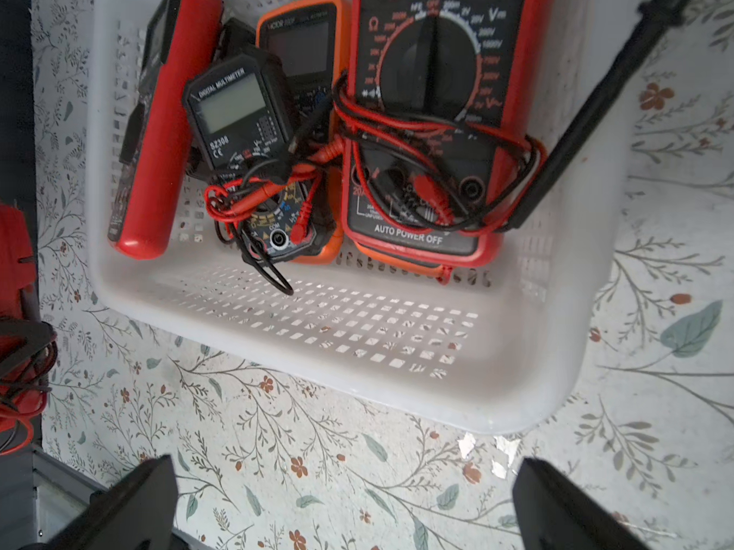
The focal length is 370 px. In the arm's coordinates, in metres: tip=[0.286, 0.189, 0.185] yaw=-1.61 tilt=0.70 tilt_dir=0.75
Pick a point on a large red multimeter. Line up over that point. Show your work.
Large red multimeter: pixel (429, 110)
Where the gripper would land: (440, 395)
Offset right in the image ≈ -0.008 m
Offset up in the image ≈ 0.122 m
Image right, in the arm's axes = (cos(yaw), sin(yaw)) = (cos(-1.61), sin(-1.61)) = (-0.039, -0.999)
Image up, in the arm's axes = (-sin(yaw), cos(yaw)) = (0.999, -0.039)
Move = offset right × image right + offset up × image up = -0.008 × (-0.039, -0.999) + 0.122 × (0.999, -0.039) = (0.122, 0.003) m
Target = tip + move = (0.286, 0.189) + (0.122, 0.003) = (0.408, 0.192) m
Length of the move = √(0.122² + 0.003²) = 0.122 m
Lined up already (within 0.02 m)? 0.122 ≥ 0.02, so no
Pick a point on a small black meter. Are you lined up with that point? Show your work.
Small black meter: pixel (237, 114)
Where the gripper would land: (440, 395)
Offset right in the image ≈ -0.129 m
Offset up in the image ≈ 0.142 m
Image right, in the arm's axes = (cos(yaw), sin(yaw)) = (cos(-1.61), sin(-1.61)) = (-0.039, -0.999)
Image up, in the arm's axes = (-sin(yaw), cos(yaw)) = (0.999, -0.039)
Move = offset right × image right + offset up × image up = -0.129 × (-0.039, -0.999) + 0.142 × (0.999, -0.039) = (0.147, 0.123) m
Target = tip + move = (0.286, 0.189) + (0.147, 0.123) = (0.433, 0.312) m
Length of the move = √(0.147² + 0.123²) = 0.192 m
Lined up (within 0.02 m)? 0.192 ≥ 0.02, so no
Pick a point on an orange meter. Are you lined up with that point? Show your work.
Orange meter: pixel (300, 36)
Where the gripper would land: (440, 395)
Offset right in the image ≈ -0.119 m
Offset up in the image ≈ 0.210 m
Image right, in the arm's axes = (cos(yaw), sin(yaw)) = (cos(-1.61), sin(-1.61)) = (-0.039, -0.999)
Image up, in the arm's axes = (-sin(yaw), cos(yaw)) = (0.999, -0.039)
Move = offset right × image right + offset up × image up = -0.119 × (-0.039, -0.999) + 0.210 × (0.999, -0.039) = (0.214, 0.111) m
Target = tip + move = (0.286, 0.189) + (0.214, 0.111) = (0.500, 0.300) m
Length of the move = √(0.214² + 0.111²) = 0.241 m
Lined up (within 0.02 m)? 0.241 ≥ 0.02, so no
